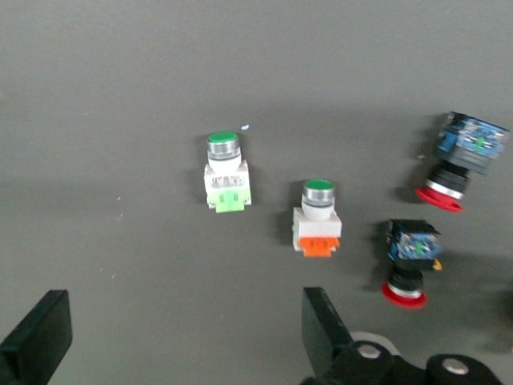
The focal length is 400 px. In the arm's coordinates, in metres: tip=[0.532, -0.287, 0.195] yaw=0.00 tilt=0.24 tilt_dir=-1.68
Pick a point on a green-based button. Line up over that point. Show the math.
Green-based button: at (227, 172)
Going straight down, the gripper lands at: (205, 172)
Error right in the picture: about 0.017 m
Error up in the picture: about 0.001 m
Picture right, in the arm's axes = (cos(yaw), sin(yaw)) = (cos(0.00), sin(0.00)) = (1.000, 0.000)
Picture up, in the arm's axes = (-sin(yaw), cos(yaw)) = (0.000, 1.000)
Move = error right * picture right + error up * picture up = 0.017 * (1.000, 0.000) + 0.001 * (0.000, 1.000) = (0.017, 0.001) m
Target = tip + move = (0.532, -0.287) + (0.017, 0.001) = (0.549, -0.286) m
Distance to move = sqrt(0.017^2 + 0.001^2) = 0.017 m
Already lined up (within 0.02 m)? 0.017 < 0.02, so yes
